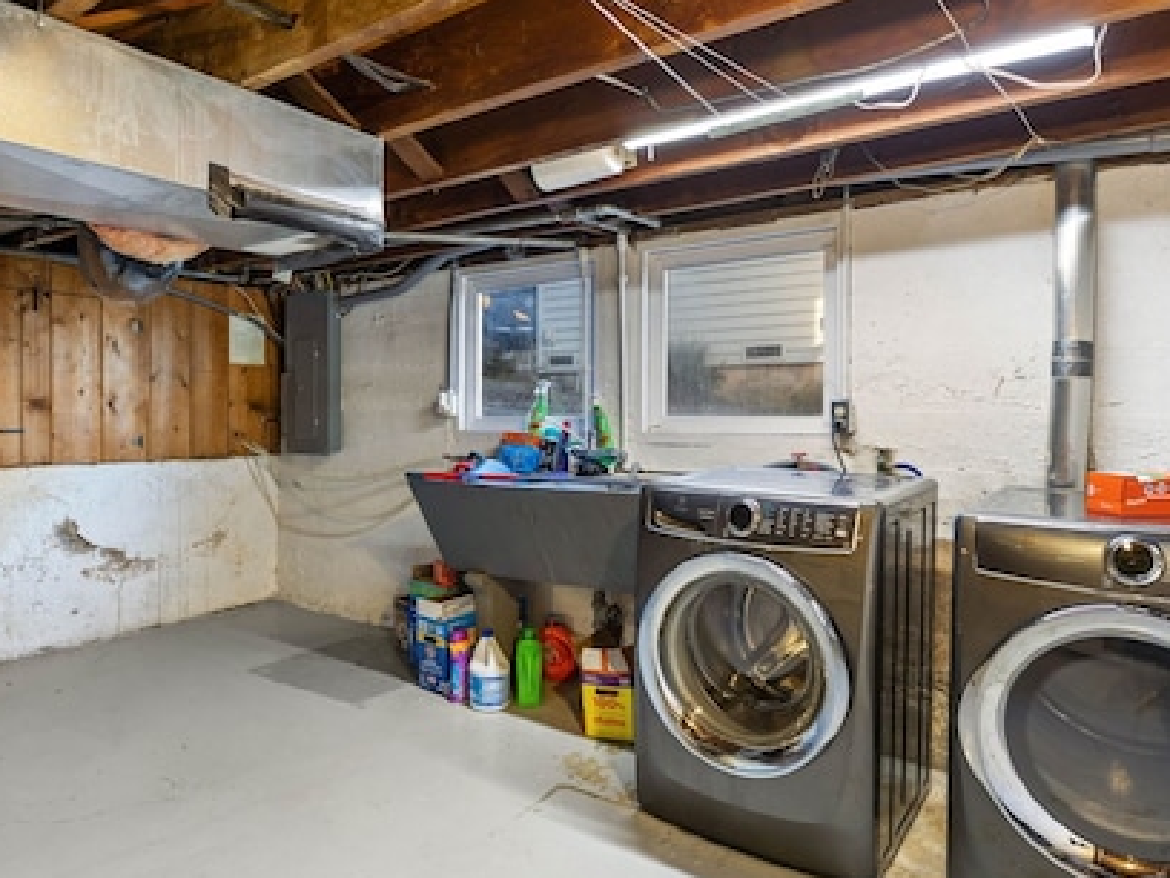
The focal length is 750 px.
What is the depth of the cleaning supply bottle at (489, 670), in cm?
302.3
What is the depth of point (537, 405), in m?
3.19
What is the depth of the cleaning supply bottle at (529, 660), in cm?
310.2
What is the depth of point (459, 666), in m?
3.10
